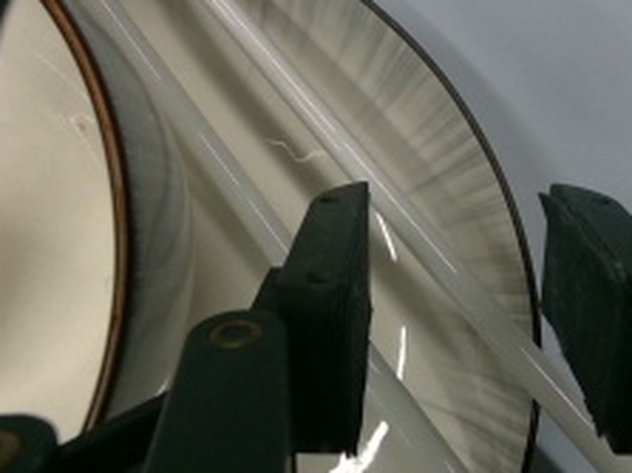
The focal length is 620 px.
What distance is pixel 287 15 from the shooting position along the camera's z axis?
4.84 inches

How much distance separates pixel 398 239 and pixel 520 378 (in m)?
0.032

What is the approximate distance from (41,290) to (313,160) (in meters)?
0.067

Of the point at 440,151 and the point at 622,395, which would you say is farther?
the point at 440,151

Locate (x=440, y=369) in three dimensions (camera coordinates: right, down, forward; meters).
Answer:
(0.021, 0.022, 0.104)

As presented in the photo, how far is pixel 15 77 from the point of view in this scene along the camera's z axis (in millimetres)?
135

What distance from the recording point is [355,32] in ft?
0.387

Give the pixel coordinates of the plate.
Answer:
[432,114]

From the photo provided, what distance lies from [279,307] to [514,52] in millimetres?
106

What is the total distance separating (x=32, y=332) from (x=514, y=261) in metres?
0.102

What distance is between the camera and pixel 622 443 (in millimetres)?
69

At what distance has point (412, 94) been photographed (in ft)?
0.375

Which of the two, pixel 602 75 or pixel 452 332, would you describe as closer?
pixel 452 332

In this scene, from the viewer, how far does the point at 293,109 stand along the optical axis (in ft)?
0.387

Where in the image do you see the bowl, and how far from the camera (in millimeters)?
(89,185), 138 millimeters

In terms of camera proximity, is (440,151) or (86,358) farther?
(86,358)

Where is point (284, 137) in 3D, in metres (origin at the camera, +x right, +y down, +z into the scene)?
(-0.006, -0.019, 0.121)

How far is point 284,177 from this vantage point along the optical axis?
121mm

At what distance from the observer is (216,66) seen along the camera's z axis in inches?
5.08
